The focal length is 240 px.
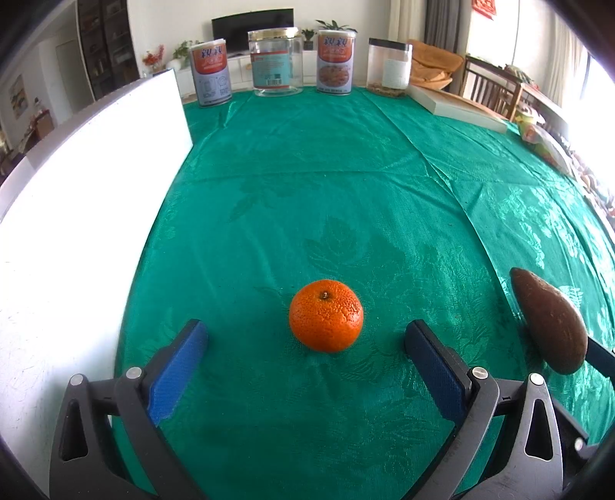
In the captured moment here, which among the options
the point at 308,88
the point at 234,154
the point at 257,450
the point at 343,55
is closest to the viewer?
the point at 257,450

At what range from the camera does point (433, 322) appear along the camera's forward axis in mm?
115

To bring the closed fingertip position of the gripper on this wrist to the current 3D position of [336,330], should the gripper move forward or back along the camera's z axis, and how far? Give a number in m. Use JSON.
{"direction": "back", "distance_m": 0.038}

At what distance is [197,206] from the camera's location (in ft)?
0.56

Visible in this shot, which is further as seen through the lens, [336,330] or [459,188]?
[459,188]

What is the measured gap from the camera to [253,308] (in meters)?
0.12

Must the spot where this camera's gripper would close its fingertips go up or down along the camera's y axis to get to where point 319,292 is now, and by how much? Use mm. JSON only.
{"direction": "up", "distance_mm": 19}

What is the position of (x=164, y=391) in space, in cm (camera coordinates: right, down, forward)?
(-5.0, 4.9, 6.4)

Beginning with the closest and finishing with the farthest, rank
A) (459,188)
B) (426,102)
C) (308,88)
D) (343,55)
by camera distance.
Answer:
(459,188) < (343,55) < (426,102) < (308,88)

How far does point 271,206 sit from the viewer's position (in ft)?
0.56

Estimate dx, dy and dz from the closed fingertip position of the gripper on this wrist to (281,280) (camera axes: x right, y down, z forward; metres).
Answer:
(-0.013, -0.020, 0.002)

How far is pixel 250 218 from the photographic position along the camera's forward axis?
6.39 inches

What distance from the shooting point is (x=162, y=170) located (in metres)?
0.17

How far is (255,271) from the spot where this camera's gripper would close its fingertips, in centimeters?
3.9

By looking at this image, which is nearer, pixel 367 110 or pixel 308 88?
pixel 367 110

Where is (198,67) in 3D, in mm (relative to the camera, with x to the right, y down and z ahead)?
(-172, -304, 266)

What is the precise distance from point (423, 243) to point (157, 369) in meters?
0.16

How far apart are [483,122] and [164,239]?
0.54m

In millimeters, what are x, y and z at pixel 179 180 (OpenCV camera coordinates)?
(-119, -70, 195)

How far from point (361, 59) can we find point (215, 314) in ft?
1.66

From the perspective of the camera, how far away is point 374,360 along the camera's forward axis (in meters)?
0.10

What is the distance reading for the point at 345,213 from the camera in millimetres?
163

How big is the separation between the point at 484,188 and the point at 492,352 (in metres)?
0.18

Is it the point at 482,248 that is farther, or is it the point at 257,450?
the point at 482,248

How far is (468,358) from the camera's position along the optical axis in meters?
0.10

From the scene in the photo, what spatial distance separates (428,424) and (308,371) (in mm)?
68

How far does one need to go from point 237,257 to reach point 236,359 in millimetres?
63
